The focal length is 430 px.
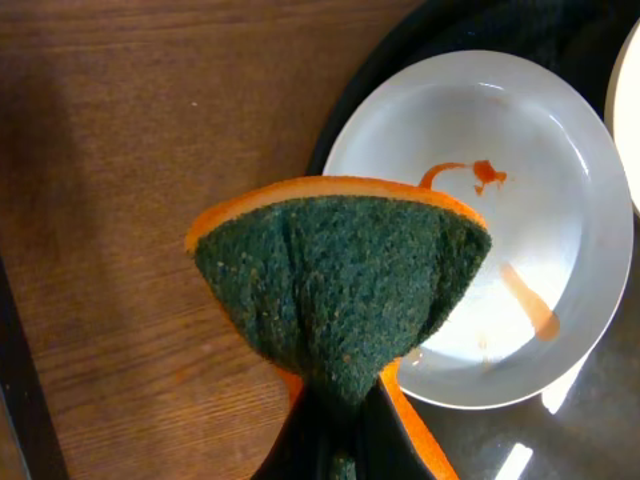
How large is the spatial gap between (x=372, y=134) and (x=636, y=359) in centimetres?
22.8

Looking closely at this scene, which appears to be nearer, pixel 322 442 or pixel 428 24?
pixel 322 442

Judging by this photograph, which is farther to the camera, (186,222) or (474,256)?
(186,222)

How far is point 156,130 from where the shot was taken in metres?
0.216

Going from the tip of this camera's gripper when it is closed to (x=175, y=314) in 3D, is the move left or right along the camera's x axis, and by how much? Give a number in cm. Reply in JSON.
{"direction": "left", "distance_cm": 7.6}

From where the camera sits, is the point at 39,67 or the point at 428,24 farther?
the point at 428,24

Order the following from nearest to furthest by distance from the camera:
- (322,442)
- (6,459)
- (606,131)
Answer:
(322,442), (6,459), (606,131)

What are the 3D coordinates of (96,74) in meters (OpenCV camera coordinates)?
(-0.105, -0.079, 0.211)

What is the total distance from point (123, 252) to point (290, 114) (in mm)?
107

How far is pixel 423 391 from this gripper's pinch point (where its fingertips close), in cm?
13.8

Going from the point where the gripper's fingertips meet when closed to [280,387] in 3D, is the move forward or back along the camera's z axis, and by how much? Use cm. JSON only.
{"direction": "forward", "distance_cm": 13.3}

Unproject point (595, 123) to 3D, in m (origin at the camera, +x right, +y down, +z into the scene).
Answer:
(0.152, -0.065, 0.229)

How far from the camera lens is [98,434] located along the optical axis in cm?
21.2

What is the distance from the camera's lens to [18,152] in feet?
0.673

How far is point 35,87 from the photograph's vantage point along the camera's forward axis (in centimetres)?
20.6

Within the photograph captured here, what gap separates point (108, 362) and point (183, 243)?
6.6 cm

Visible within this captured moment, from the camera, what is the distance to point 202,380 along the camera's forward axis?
22.1 centimetres

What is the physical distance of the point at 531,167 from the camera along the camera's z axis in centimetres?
23.4

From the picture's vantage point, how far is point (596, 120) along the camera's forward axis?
228 mm

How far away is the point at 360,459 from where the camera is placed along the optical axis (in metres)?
0.062

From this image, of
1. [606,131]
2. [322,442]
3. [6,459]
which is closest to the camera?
[322,442]

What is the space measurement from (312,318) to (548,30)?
26.3 cm

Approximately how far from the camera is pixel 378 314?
76mm

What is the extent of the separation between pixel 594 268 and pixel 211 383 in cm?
21.8

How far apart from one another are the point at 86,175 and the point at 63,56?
0.184 feet

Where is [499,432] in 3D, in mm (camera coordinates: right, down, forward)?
(106, 114, 249)

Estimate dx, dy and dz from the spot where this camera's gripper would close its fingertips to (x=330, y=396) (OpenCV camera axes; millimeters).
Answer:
(-3, -7, -20)
